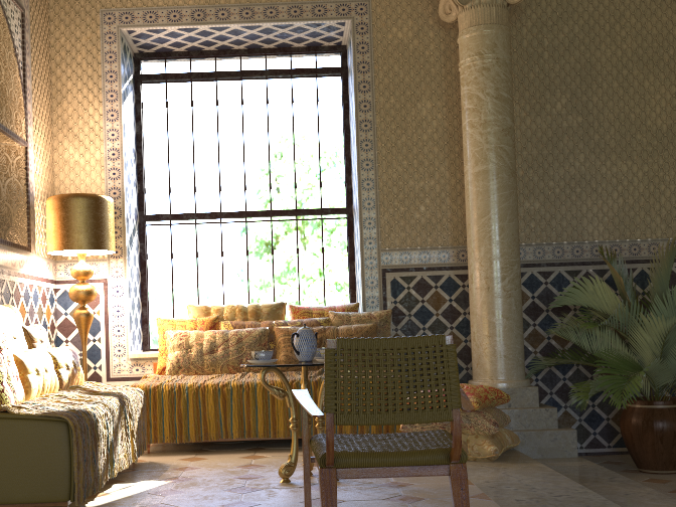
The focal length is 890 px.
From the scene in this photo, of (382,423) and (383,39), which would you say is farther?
(383,39)

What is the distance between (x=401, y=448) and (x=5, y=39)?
21.8 ft

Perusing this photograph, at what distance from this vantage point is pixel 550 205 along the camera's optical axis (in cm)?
1090

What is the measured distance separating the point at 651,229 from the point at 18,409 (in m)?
7.86

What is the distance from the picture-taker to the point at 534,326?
35.3 feet

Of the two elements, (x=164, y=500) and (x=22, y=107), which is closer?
(x=164, y=500)

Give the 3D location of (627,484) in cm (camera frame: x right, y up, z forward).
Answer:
(250, -200, 776)

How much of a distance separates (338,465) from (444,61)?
7.55 meters

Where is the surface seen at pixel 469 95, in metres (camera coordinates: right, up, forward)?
(1.45, 1.76, 10.14)

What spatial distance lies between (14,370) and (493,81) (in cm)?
612

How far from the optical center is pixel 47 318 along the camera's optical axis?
33.1 feet

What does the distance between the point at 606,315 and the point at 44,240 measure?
638 centimetres

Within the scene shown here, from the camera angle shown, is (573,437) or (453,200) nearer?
(573,437)

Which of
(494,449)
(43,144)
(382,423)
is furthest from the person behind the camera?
(43,144)

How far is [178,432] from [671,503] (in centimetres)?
477

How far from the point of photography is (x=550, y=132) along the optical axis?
11.0 m

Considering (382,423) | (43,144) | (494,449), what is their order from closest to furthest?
(382,423) < (494,449) < (43,144)

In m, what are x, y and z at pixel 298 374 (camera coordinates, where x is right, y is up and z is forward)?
(-0.43, -1.31, 9.52)

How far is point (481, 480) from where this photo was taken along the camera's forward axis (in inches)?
279

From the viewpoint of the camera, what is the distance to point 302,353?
738cm

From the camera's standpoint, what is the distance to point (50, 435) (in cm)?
587

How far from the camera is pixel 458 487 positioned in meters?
4.32

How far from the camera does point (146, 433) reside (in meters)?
8.65
